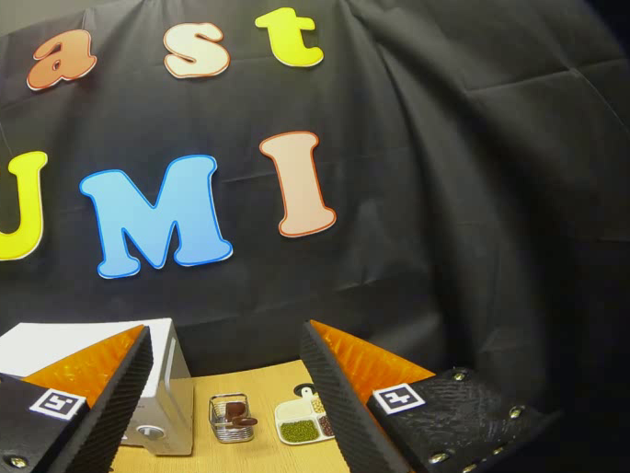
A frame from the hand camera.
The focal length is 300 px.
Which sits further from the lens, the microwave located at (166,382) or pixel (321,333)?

microwave located at (166,382)

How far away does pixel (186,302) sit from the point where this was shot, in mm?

681

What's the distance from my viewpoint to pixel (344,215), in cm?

83.9

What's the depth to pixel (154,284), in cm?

64.8

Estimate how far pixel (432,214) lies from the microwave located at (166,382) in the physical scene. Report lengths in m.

0.804

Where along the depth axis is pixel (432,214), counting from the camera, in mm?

834

